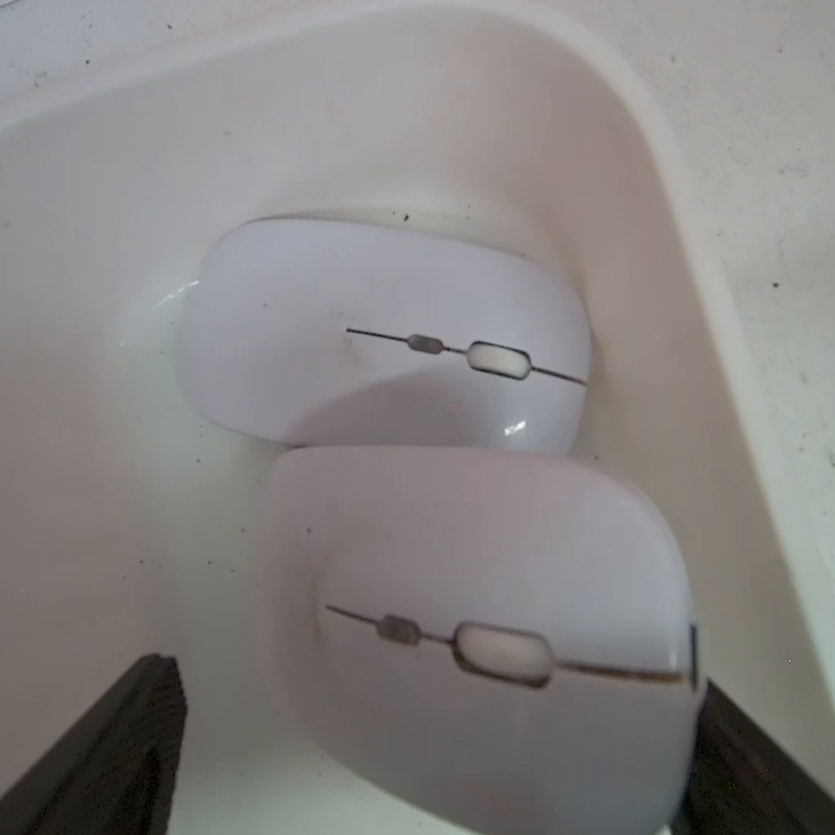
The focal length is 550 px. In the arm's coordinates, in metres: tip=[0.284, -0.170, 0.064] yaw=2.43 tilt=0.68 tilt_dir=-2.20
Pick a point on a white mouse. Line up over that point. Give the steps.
White mouse: pixel (361, 335)
Spot straight below the gripper: (433, 691)
Offset right in the image ≈ -0.018 m
Offset up in the image ≈ 0.069 m
Image right, in the arm's axes = (cos(yaw), sin(yaw)) = (cos(2.43), sin(2.43)) = (-0.757, 0.653)
Image up, in the arm's axes = (-sin(yaw), cos(yaw)) = (-0.653, -0.757)
Move = offset right × image right + offset up × image up = -0.018 × (-0.757, 0.653) + 0.069 × (-0.653, -0.757) = (-0.031, -0.064) m
Goal = tip + move = (0.284, -0.170) + (-0.031, -0.064) = (0.253, -0.234) m
Length of the move = √((-0.031)² + (-0.064)²) = 0.071 m
Already lined up (within 0.02 m)? 0.071 ≥ 0.02, so no
